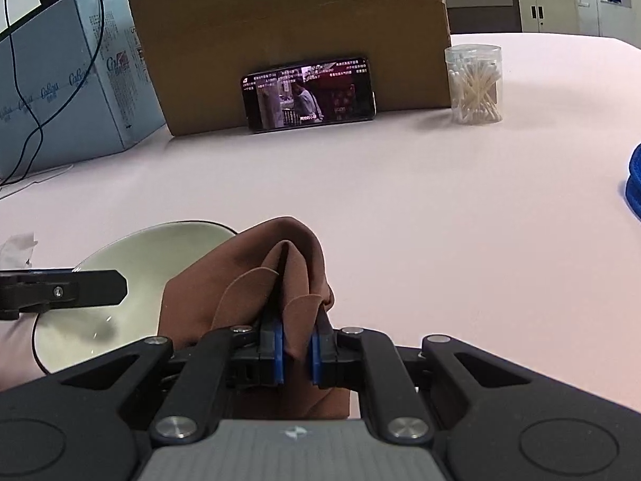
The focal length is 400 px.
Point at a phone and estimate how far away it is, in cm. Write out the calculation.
Location: (322, 93)
Edge pixels: (304, 63), (312, 125)
Apparent size = √((312 - 304)² + (125 - 63)²) = 63 px
Physical size ≈ 7.9 cm
Distance = focal length · physical size / apparent size = 400 · 7.9 / 63 = 50.2 cm
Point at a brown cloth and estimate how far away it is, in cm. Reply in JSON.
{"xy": [187, 315], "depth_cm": 13.6}
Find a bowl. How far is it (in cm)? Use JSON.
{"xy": [149, 257], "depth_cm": 22.3}
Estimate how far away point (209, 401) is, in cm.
6.2
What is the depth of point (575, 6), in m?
2.494
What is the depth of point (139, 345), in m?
0.083
